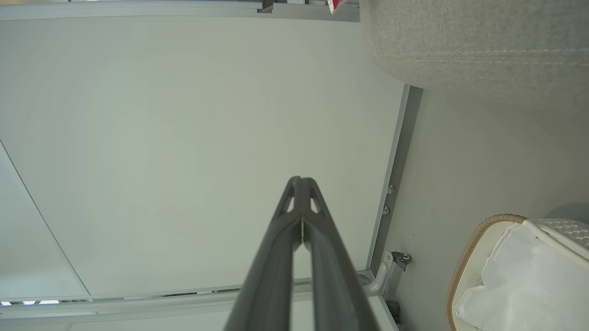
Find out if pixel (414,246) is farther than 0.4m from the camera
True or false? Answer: True
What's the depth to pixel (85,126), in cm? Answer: Pixel (85,126) sits about 65.0cm away.
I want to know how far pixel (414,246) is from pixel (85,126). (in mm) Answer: Approximately 1146mm.
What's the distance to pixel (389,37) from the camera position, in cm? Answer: Around 27.8cm.
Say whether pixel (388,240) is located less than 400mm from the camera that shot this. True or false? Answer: False
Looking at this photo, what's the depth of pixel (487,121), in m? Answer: The depth is 0.524m.
